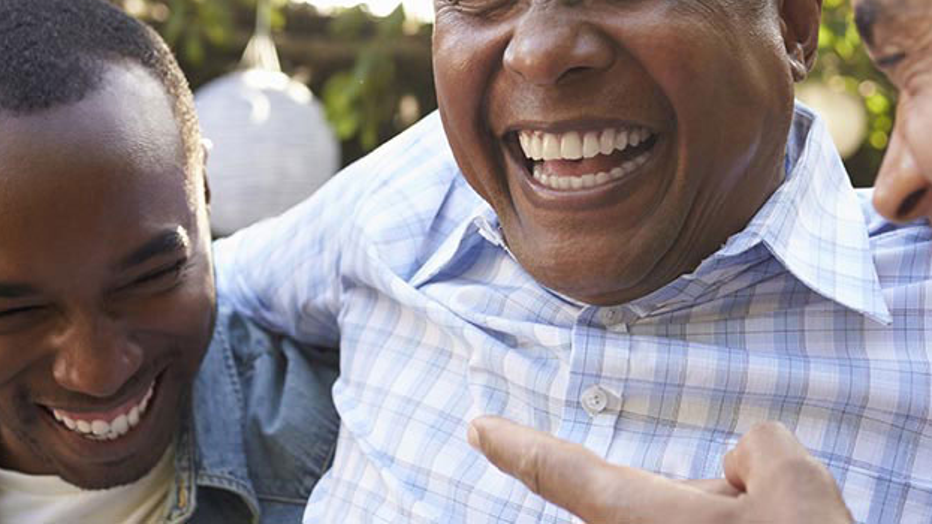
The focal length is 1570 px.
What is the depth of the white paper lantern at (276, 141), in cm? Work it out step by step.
Edges: (248, 68), (248, 227)
Actual span ≈ 16.1 cm
Span in the image = 227 − 68 = 159 px
Depth = focal length × actual span ÷ span in the image = 1570 × 16.1 ÷ 159 = 159.0 cm
